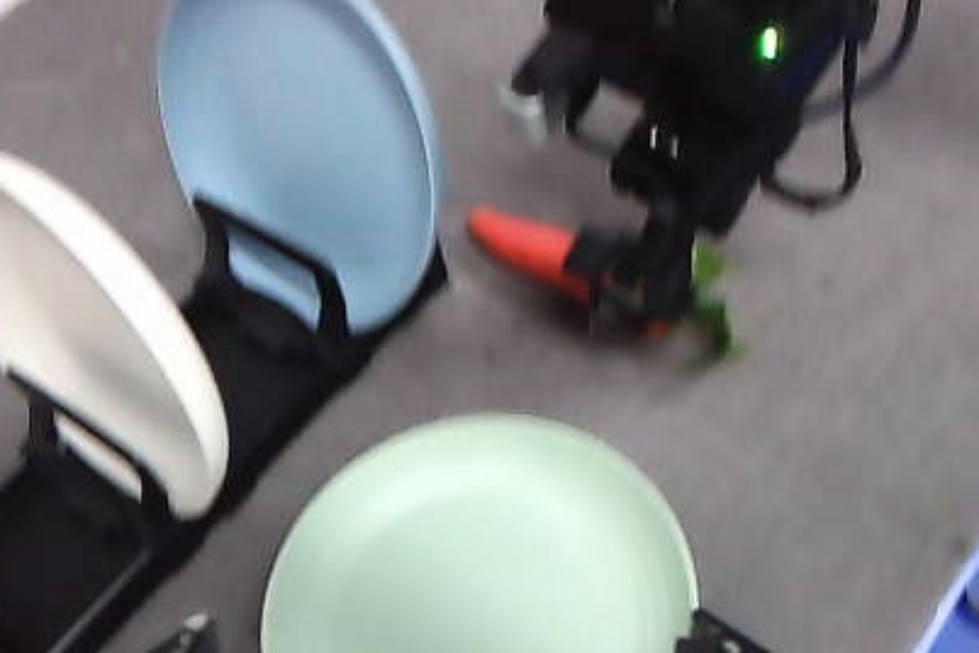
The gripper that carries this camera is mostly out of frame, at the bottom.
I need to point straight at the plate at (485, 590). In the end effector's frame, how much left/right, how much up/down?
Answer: Right by 1 inch and down by 7 inches.
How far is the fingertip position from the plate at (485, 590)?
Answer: Roughly 16 inches.
